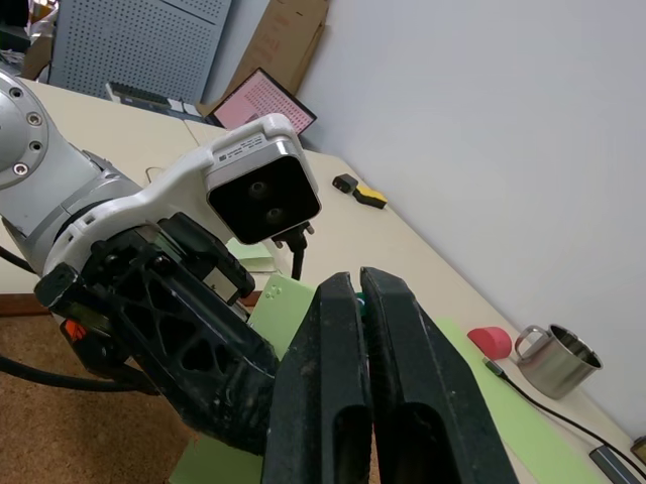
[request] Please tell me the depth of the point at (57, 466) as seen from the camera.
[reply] 19.0 cm
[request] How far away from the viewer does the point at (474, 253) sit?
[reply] 69.9 cm
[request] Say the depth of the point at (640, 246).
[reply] 53.0 cm
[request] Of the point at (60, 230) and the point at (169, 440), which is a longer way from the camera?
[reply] the point at (169, 440)
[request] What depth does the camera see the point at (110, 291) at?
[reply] 12.6 cm
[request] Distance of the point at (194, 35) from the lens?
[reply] 128.4 cm
